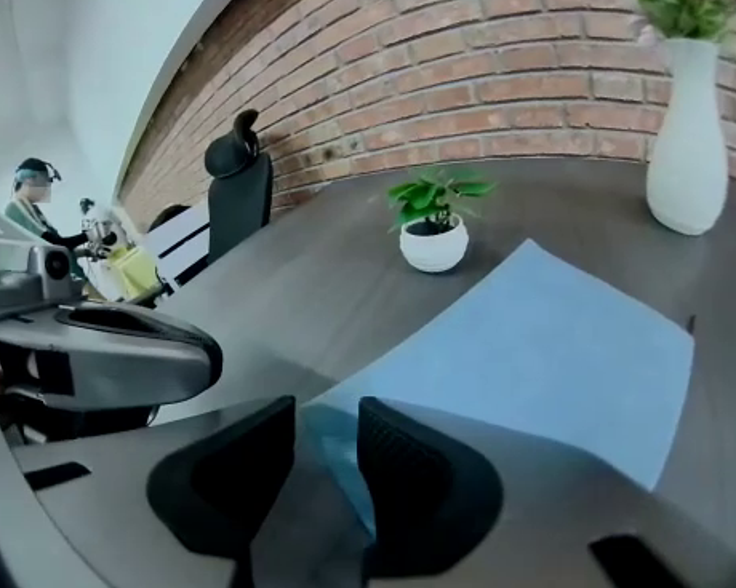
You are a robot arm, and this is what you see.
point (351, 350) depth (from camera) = 0.181 m
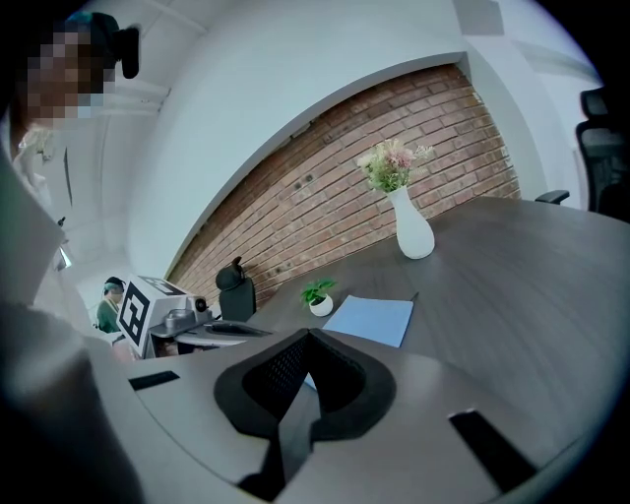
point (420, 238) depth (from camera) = 0.343 m
